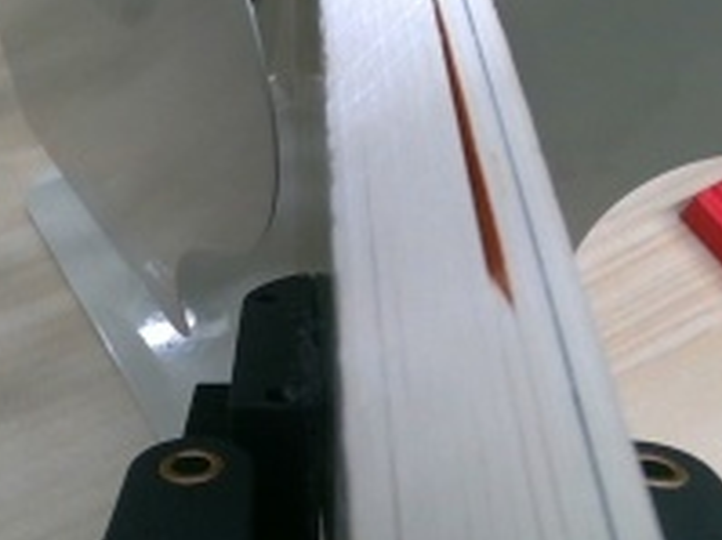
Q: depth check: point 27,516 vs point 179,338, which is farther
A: point 179,338
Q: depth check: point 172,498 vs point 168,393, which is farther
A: point 168,393
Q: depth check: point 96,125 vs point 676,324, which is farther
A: point 676,324
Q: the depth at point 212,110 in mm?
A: 95
